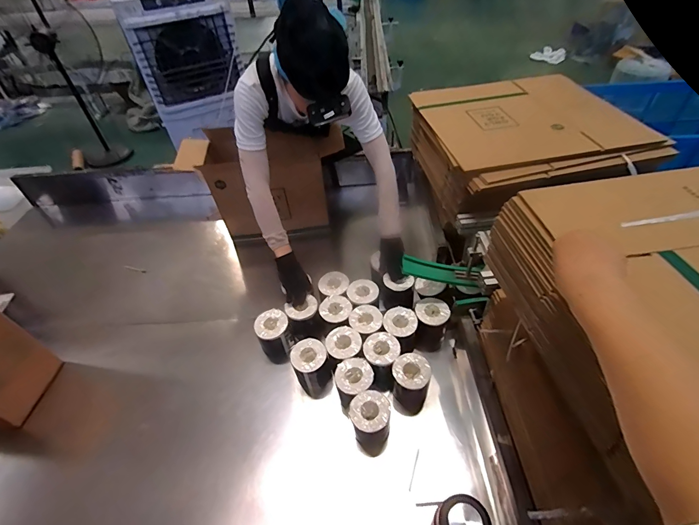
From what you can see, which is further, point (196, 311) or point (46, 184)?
point (46, 184)

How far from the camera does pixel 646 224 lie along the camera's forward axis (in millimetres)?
529

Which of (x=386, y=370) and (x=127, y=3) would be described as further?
(x=127, y=3)

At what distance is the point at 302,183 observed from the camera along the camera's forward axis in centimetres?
126.2

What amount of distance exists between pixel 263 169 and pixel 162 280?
2.072ft

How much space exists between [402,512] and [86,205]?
5.871 ft

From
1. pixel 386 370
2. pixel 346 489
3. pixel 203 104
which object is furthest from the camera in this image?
pixel 203 104

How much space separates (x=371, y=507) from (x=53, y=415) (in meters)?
0.888

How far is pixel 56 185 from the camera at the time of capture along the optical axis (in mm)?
1577

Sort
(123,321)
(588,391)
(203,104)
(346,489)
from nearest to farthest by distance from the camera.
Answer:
(588,391) → (346,489) → (123,321) → (203,104)

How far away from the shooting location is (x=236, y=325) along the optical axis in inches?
47.56

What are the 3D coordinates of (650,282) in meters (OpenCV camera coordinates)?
(0.381, 0.026, 0.460)

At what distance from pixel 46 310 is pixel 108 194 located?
58.2 centimetres

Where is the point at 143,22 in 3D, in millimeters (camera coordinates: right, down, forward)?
(-1218, -1416, 2149)

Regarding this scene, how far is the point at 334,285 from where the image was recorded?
3.602 feet

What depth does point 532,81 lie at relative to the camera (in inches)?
49.04

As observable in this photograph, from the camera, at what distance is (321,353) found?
3.076 feet

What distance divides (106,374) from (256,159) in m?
0.756

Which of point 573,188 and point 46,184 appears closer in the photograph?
point 573,188

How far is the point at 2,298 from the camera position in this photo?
51.00 inches

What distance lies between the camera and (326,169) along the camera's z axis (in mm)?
1534

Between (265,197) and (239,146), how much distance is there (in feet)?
0.523

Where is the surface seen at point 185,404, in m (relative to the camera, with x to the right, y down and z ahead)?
(-0.468, 0.402, 1.036)
